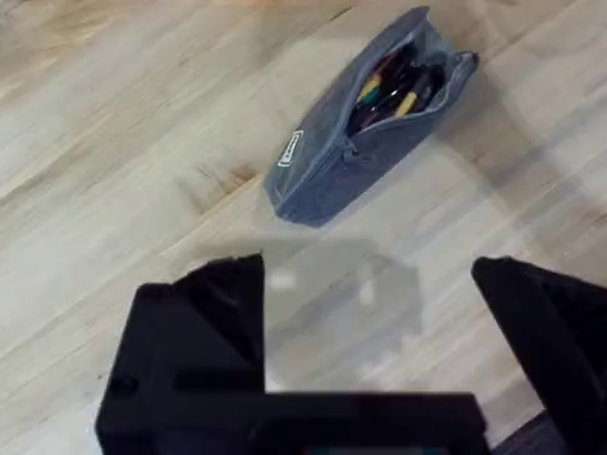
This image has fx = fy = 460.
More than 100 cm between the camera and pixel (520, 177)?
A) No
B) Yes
A)
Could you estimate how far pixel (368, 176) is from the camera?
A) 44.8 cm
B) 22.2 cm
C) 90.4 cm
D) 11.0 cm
A)
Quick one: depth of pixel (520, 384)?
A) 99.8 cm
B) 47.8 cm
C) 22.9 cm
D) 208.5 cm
B)
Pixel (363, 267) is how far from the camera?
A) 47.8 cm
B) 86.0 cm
A)
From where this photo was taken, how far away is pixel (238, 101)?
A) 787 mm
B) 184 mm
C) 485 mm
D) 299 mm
C)
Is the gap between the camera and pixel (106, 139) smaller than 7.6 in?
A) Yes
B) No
B)
